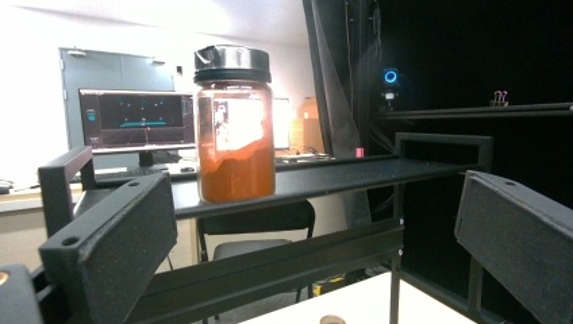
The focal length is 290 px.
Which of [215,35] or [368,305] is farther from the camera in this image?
[215,35]

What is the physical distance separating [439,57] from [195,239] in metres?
1.467

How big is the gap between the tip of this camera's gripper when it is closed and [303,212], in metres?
1.081

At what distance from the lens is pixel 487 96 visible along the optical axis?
113.1 centimetres

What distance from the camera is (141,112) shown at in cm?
171.0

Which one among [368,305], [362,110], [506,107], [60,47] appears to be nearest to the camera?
[368,305]

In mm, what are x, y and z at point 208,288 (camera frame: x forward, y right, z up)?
(280, -74, -120)

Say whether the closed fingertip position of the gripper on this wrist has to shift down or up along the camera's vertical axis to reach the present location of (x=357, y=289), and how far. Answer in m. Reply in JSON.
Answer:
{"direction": "down", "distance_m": 0.273}

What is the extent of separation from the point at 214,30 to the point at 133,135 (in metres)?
2.520

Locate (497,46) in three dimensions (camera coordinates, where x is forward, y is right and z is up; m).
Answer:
(1.078, 0.783, 0.430)

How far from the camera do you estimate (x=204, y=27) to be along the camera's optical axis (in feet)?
11.977

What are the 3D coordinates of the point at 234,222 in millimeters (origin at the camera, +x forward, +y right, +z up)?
(1105, -194, -223)

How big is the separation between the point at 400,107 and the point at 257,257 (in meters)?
1.407

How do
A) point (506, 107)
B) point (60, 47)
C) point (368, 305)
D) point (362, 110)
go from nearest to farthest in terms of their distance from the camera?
point (368, 305)
point (506, 107)
point (362, 110)
point (60, 47)

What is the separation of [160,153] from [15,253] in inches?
34.92

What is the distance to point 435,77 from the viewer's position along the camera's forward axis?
51.93 inches

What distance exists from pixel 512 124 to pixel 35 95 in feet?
13.012

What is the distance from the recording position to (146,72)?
3485 millimetres

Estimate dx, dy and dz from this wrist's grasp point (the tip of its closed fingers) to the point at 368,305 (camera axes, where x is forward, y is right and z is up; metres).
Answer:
(0.470, 0.154, -0.278)

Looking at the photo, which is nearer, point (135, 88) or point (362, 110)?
point (362, 110)

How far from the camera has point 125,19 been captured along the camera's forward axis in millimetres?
3269

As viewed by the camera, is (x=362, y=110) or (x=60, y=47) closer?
(x=362, y=110)

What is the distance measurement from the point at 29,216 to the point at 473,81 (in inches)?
74.65

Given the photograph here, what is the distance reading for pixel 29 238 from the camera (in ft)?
3.976

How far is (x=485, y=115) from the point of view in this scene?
3.670 ft

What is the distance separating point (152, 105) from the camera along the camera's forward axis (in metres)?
1.740

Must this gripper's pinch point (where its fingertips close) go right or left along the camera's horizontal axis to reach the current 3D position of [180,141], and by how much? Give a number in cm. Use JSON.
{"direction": "left", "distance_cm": 67.3}
